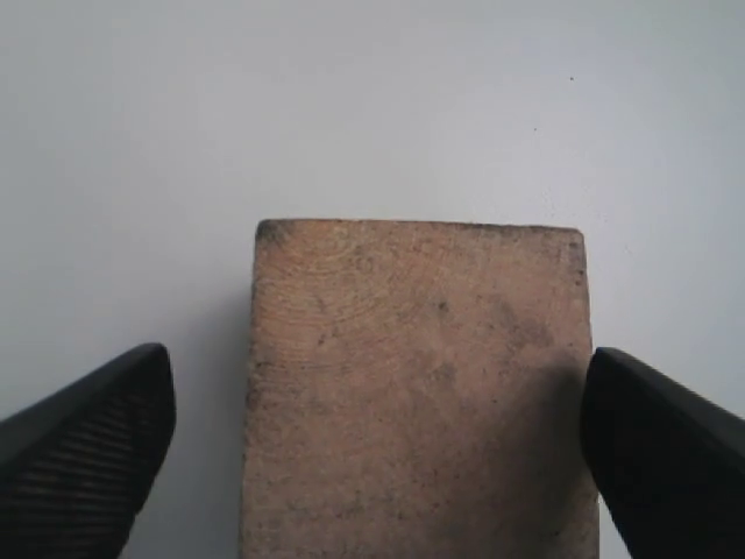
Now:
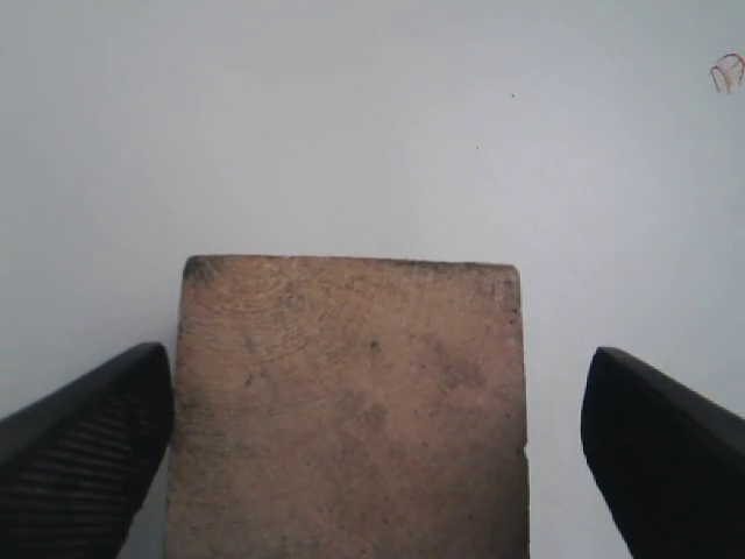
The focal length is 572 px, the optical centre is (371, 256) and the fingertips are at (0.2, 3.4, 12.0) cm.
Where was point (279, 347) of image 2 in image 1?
[350, 308]
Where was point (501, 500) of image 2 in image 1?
[569, 456]
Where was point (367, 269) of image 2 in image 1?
[434, 232]
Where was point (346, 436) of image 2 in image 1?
[417, 393]
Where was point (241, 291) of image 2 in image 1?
[312, 254]
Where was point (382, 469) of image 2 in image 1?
[452, 426]
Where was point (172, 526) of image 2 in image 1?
[249, 481]
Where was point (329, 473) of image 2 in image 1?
[401, 429]
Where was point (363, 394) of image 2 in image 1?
[433, 353]
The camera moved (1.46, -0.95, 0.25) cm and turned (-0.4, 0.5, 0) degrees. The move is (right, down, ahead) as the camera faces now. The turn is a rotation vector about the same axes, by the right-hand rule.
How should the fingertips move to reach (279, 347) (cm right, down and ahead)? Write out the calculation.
Match in image 1: (350, 308)
Lens distortion: small
Corrected for the turn = (350, 308) rotated by (0.4, -0.5, 0) degrees = (345, 304)
Shift in x = 345 - 279 = 66 px
Pixels from centre = 345 - 371 = -26 px
Depth = (focal length · move right - pixels from centre · move ahead) / shift = (572 · 1.46 - (-26) · 0.25) / 66 = (835.12 - (-6.5)) / 66 = 841.62 / 66 = 12.8 cm
Right of the camera = (x - centre x) · depth / focal length = (279 - 371) · 12.8 / 572 = -2.1 cm
Down from the camera = (y - centre y) · depth / focal length = (347 - 256) · 12.8 / 572 = 2.0 cm
Offset = (right, down, depth) - fingertips = (-2.1, 2.0, 12.8) - (0.2, 3.4, 12.0) = (-2.3, -1.4, 0.8) cm
Between the fingers? maybe
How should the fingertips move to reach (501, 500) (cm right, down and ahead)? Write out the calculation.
Match in image 1: (569, 456)
Lens distortion: small
Corrected for the turn = (569, 456) rotated by (0.4, -0.5, 0) degrees = (563, 451)
Shift in x = 563 - 501 = 62 px
Pixels from centre = 563 - 371 = 192 px
Depth = (focal length · move right - pixels from centre · move ahead) / shift = (572 · 1.46 - 192 · 0.25) / 62 = (835.12 - 48) / 62 = 787.12 / 62 = 12.7 cm
Right of the camera = (x - centre x) · depth / focal length = (501 - 371) · 12.7 / 572 = 2.9 cm
Down from the camera = (y - centre y) · depth / focal length = (500 - 256) · 12.7 / 572 = 5.4 cm
Offset = (right, down, depth) - fingertips = (2.9, 5.4, 12.7) - (0.2, 3.4, 12.0) = (2.7, 2.0, 0.7) cm
Between the fingers? no
